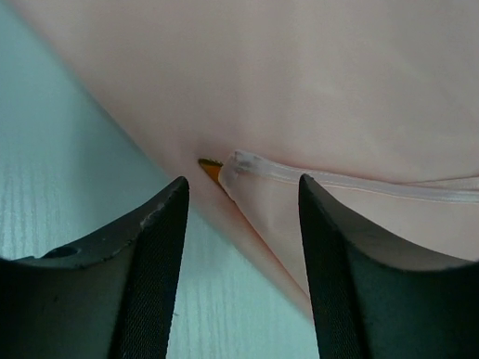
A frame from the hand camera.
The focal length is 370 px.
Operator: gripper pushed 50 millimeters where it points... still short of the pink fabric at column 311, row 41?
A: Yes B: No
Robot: A
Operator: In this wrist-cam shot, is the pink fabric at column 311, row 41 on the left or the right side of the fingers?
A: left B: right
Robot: B
